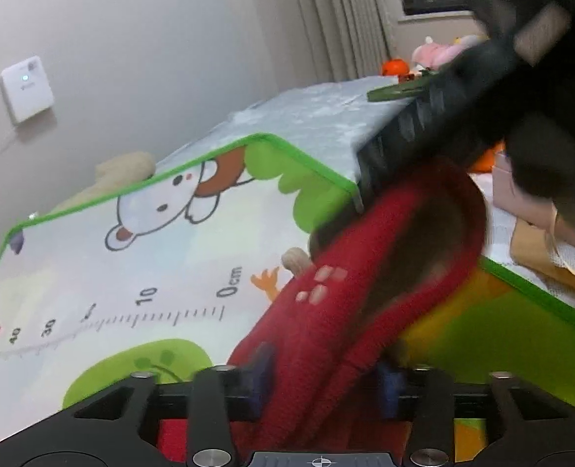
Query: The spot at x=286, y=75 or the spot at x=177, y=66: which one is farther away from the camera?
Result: spot at x=286, y=75
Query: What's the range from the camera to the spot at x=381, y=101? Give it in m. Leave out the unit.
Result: 0.899
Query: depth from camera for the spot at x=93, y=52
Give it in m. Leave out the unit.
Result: 0.886
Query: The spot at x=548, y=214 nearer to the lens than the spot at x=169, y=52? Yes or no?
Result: yes
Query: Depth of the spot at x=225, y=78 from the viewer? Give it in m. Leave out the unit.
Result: 1.348
